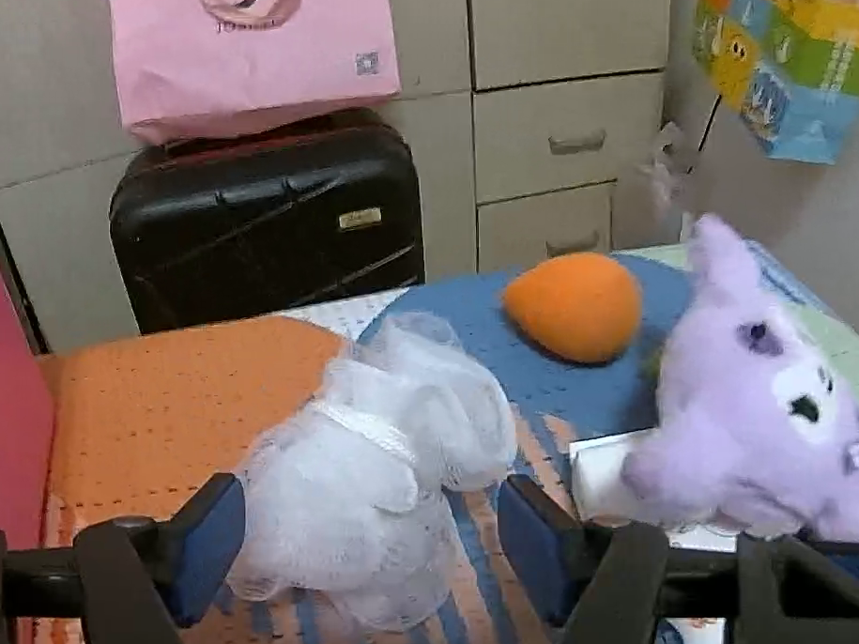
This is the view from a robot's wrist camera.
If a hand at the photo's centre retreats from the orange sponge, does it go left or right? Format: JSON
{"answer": "left"}

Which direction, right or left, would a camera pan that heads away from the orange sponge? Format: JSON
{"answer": "left"}

